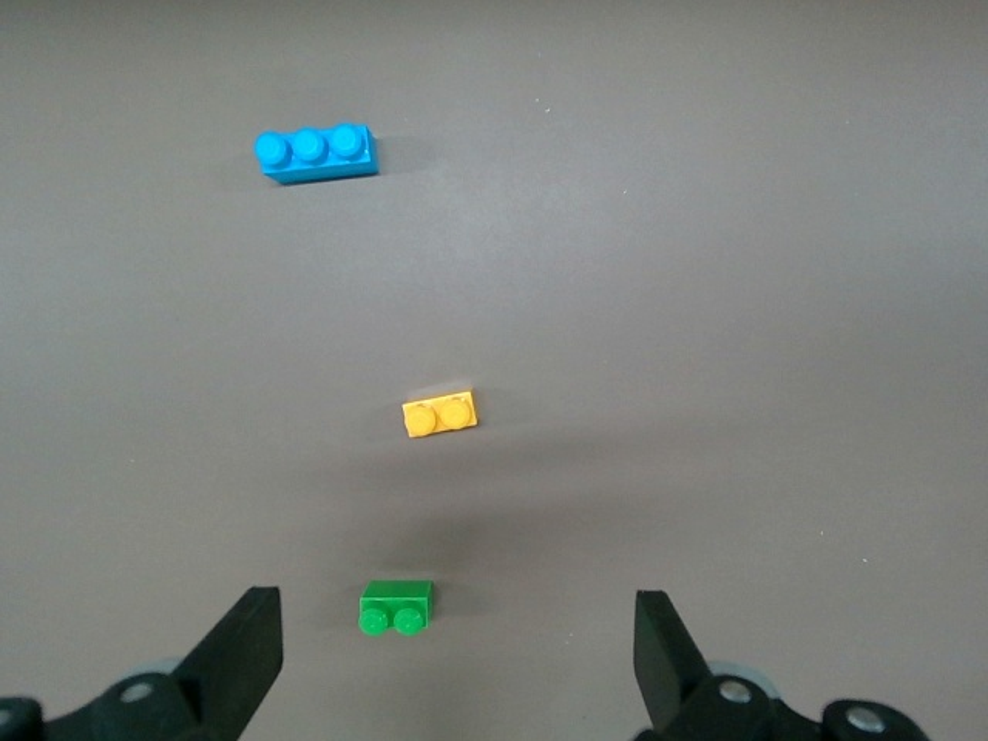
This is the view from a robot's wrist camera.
Question: Is the blue three-stud brick at (x=306, y=155) still farther away than 20 cm along the line the tool tip is pointing? True or false?
Answer: true

Question: By how much should the gripper move forward to bring its tips level with the green two-stud brick at (x=399, y=605)?
Answer: about 38.0 cm

Question: Sighting down the gripper, is the yellow block at (x=448, y=412) within 1.6 cm of that line? True or false?
Answer: false

Question: Determine if the end effector, advanced 19 cm along its pointing direction, would still be short of the yellow block at (x=448, y=412). True or false?
Answer: true

